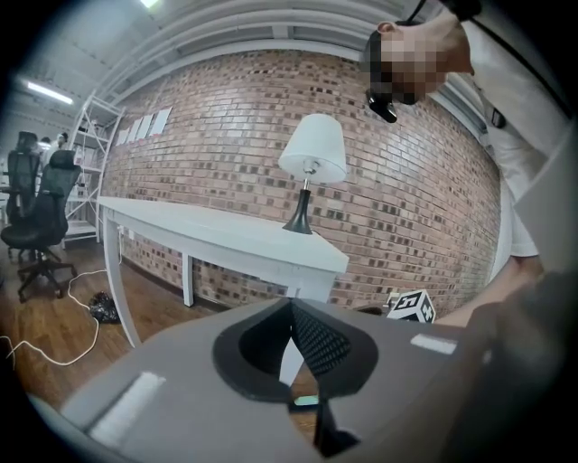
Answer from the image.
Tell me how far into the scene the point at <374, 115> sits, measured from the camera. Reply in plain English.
The depth of the point at <374, 115> is 0.703 meters.
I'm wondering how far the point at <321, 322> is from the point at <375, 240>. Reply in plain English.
In the real scene, the point at <375, 240> and the point at <321, 322> are separated by 0.899 meters, point to point.
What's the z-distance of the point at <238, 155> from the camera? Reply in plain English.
Along the camera's viewing axis, the point at <238, 155> is 0.776 meters out.
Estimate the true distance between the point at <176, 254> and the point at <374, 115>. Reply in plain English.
Taking depth into account, the point at <176, 254> and the point at <374, 115> are 1.792 meters apart.
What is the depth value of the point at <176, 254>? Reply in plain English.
The point at <176, 254> lies at roughly 0.855 meters from the camera.
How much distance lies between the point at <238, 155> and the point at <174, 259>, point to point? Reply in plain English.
From the point at <238, 155> to the point at <174, 259> it is 0.907 meters.
